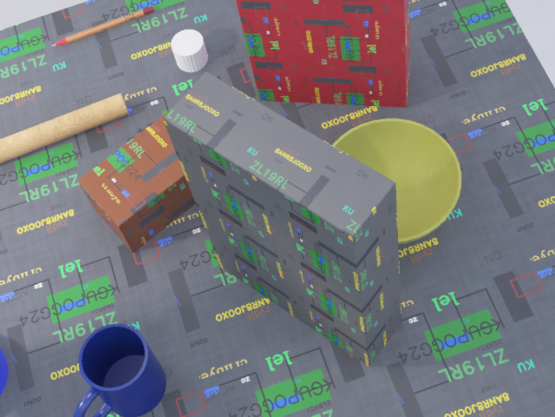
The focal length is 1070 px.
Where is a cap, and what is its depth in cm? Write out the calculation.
Location: (189, 50)
Endpoints: (182, 30), (196, 70)
Size in the image = √((196 - 182)² + (70 - 30)²) = 42 px
Physical size ≈ 4.8 cm
Distance = focal length × physical size / size in the image = 1070 × 4.8 / 42 = 122.3 cm
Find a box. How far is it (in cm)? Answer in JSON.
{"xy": [292, 215], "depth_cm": 83.5}
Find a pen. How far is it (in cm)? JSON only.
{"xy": [106, 26], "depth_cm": 126.2}
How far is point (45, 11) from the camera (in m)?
2.405
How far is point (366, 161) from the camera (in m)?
1.126
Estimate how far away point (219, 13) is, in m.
1.260
